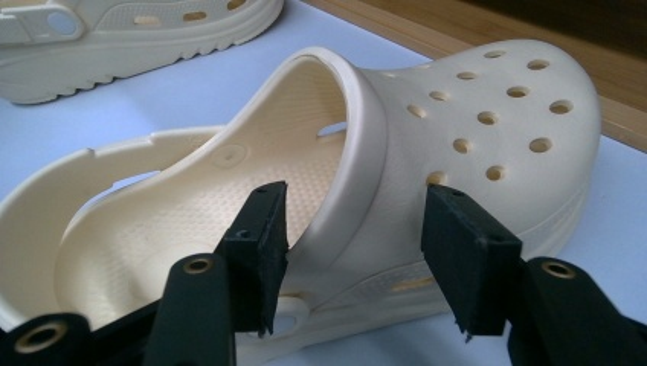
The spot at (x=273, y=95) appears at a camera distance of 5.4 in.
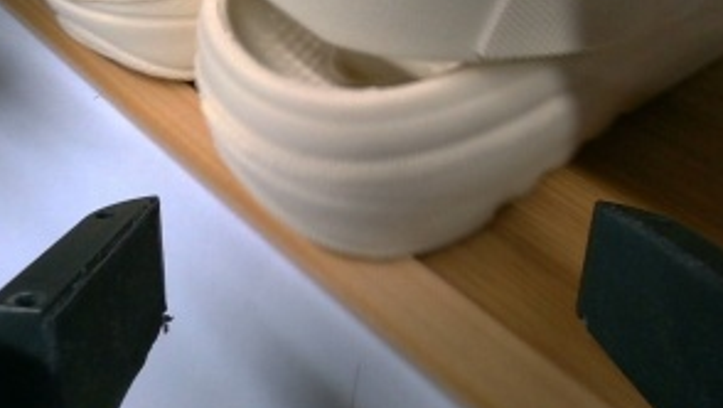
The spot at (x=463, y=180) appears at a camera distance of 4.9 in.
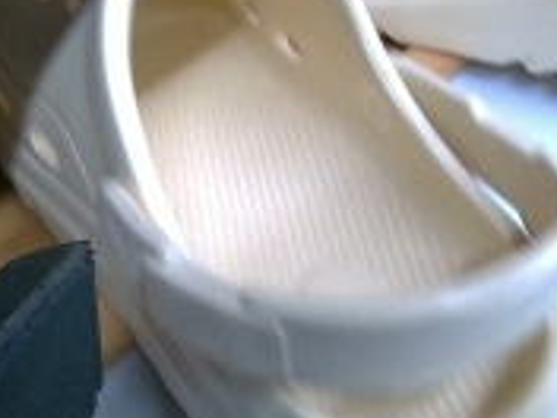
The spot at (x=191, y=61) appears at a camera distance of 9.5 in.
